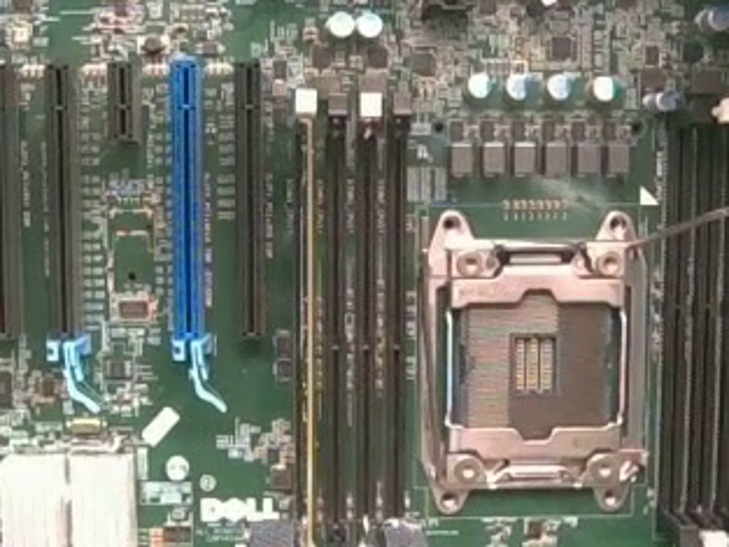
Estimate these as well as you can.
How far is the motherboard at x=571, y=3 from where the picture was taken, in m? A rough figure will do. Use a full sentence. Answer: The distance from the camera to the motherboard at x=571, y=3 is 0.31 metres.
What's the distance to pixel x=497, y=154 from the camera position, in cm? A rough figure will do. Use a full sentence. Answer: Relative to the camera, pixel x=497, y=154 sits at a depth of 31 centimetres.
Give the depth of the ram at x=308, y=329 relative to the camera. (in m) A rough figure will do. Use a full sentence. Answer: Looking through the camera, the ram at x=308, y=329 is about 0.29 metres away.
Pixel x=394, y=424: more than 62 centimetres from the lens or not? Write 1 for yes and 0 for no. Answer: 0
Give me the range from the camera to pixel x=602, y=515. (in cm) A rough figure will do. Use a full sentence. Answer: Looking through the camera, pixel x=602, y=515 is about 33 centimetres away.
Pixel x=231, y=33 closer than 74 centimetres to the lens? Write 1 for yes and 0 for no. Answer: 1
